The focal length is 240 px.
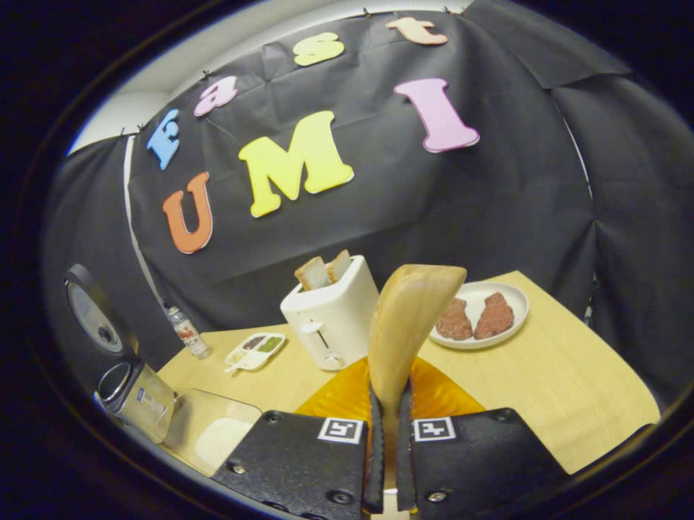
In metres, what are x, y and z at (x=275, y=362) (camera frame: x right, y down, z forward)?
(-0.172, 0.262, 0.469)

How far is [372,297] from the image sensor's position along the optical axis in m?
0.453

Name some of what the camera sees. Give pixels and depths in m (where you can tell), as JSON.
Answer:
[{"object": "plate", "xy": [514, 299], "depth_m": 0.353}, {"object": "spoon", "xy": [408, 316], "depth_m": 0.084}, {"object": "small bottle", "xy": [186, 332]}]

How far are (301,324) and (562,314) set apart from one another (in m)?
0.455

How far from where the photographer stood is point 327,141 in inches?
23.99

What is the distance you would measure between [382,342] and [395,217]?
0.552m

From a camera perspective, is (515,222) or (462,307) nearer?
(462,307)

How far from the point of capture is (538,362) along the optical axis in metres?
0.212

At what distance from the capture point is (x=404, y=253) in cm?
62.4

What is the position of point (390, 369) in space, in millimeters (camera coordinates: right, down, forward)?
(17, 54, 90)

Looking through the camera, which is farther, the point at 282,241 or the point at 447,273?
the point at 282,241

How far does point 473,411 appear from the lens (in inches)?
2.62

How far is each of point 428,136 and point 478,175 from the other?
7.11 inches

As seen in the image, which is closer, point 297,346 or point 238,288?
point 297,346

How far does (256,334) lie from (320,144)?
0.667m

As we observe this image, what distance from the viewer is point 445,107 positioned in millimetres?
477

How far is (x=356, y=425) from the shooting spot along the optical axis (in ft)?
0.208

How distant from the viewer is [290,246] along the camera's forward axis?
0.693 m
